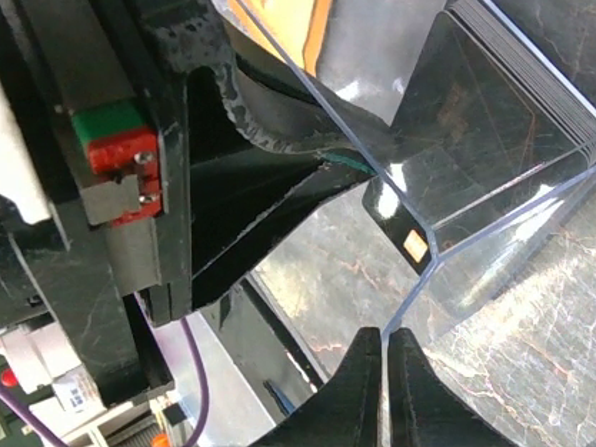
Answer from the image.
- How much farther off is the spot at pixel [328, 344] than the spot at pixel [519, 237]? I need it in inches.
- 6.9 inches
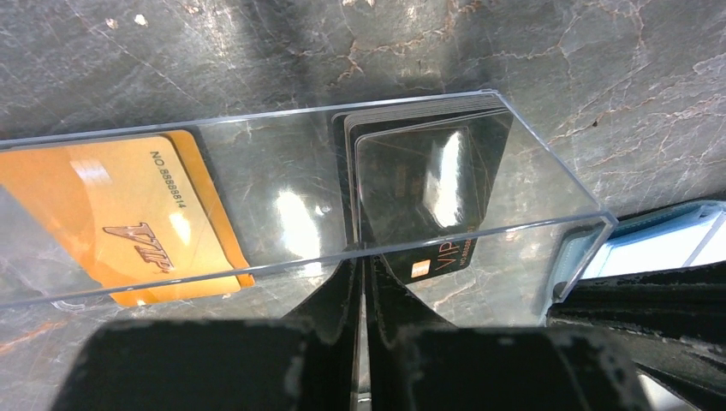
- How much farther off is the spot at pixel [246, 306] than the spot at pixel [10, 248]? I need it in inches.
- 2.2 inches
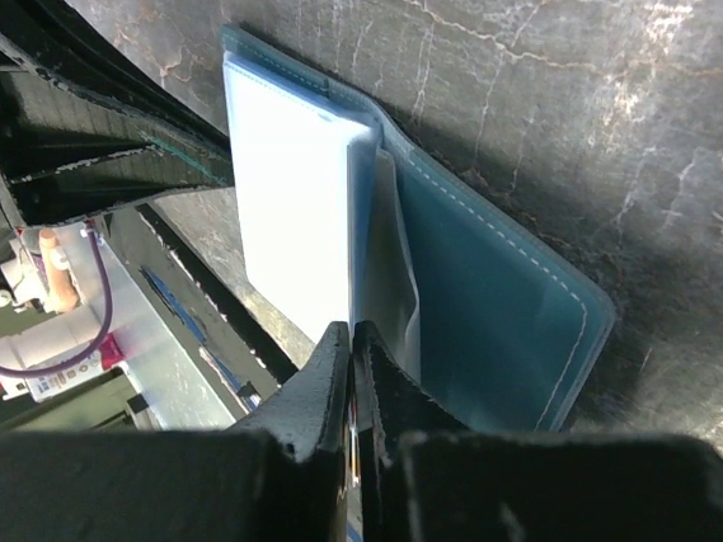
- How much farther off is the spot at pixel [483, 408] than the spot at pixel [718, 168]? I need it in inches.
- 2.5 inches
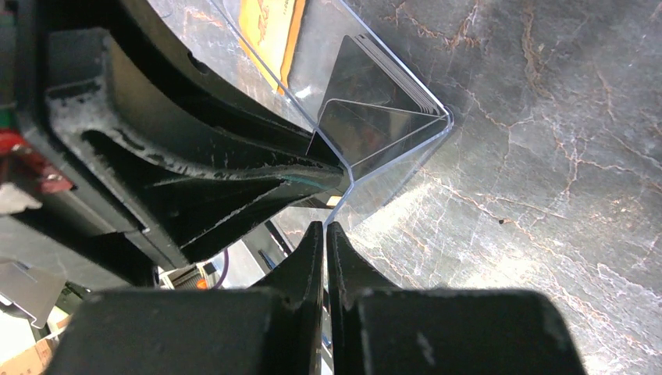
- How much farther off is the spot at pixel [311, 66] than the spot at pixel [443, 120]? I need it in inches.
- 2.5 inches
